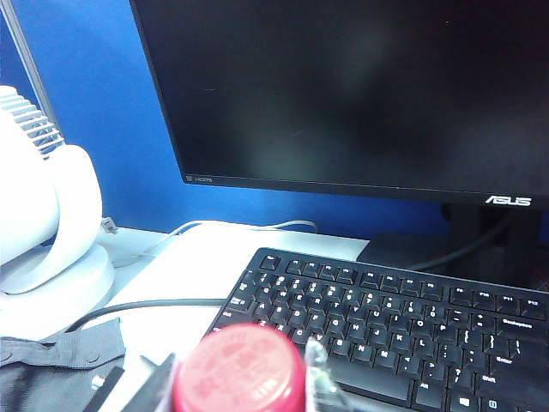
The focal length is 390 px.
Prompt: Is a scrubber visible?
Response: No

